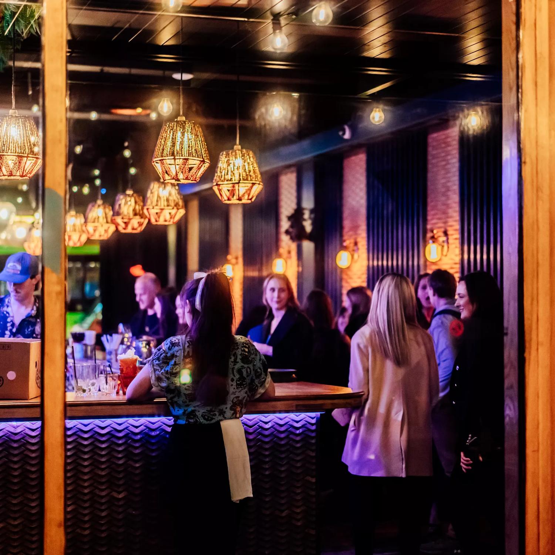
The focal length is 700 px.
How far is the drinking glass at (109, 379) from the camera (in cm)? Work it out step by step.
Endpoints: (105, 362), (105, 395)
True span ~ 17.0 cm
Span in the image = 395 - 362 = 33 px
Distance = focal length * true span / span in the image = 700 * 17.0 / 33 = 360.6 cm
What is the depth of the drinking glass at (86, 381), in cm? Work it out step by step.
Endpoints: (86, 362), (86, 396)
True span ~ 17.4 cm
Span in the image = 396 - 362 = 34 px
Distance = focal length * true span / span in the image = 700 * 17.4 / 34 = 358.2 cm
